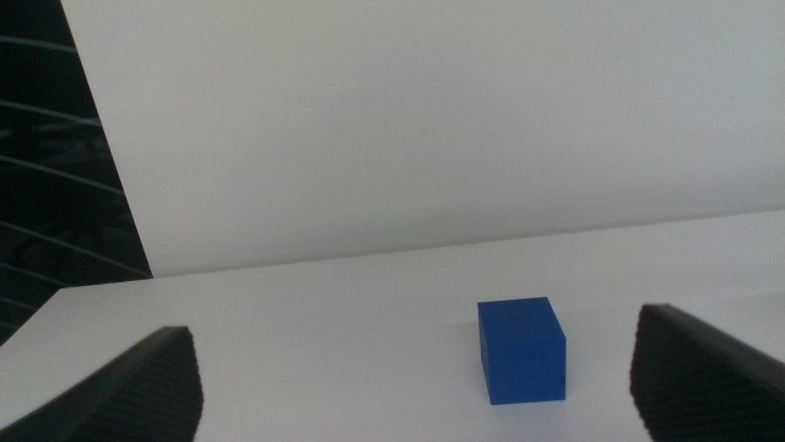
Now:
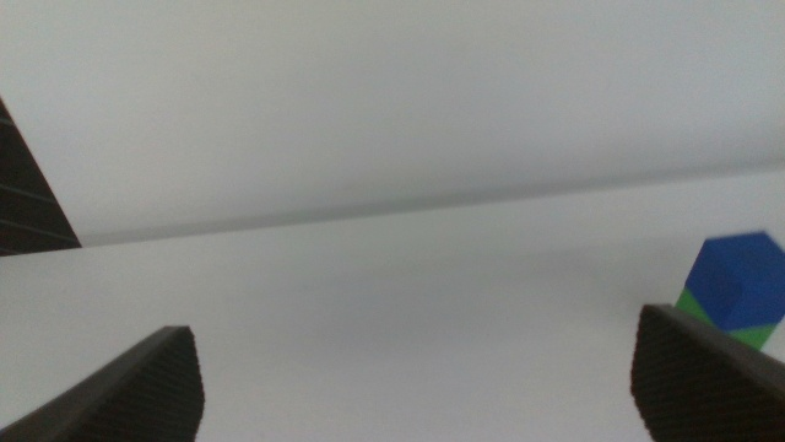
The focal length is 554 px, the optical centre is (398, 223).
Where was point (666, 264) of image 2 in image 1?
out of view
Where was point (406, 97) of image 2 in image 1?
[498, 104]
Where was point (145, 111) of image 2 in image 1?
[227, 126]
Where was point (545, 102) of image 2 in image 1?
[659, 106]
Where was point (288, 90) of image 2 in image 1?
[372, 98]
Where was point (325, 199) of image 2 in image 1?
[410, 229]
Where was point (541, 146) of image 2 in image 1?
[659, 162]
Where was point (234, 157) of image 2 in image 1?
[314, 178]
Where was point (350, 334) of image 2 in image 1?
[441, 348]
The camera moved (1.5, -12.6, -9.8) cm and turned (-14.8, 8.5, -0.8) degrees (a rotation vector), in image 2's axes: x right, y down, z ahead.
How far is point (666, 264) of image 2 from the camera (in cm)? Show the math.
In image 1: out of view, so can't triangulate
Depth by eye ≈ 61.2 cm
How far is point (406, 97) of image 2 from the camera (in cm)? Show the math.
In image 1: (498, 104)
Lens distortion: small
Corrected for the turn = (498, 104) rotated by (14.8, -8.5, 0.8) degrees = (423, -54)
Shift in y = -54 − 97 = -151 px
Pixels from centre = -54 − 223 = -277 px
Depth = (focal length × move down − pixels from centre × move ahead) ÷ shift = (554 × (-12.6) − (-277) × (-9.8)) ÷ (-151) = (-6980.4 − 2714.6) ÷ (-151) = -9695 ÷ (-151) = 64.2 cm
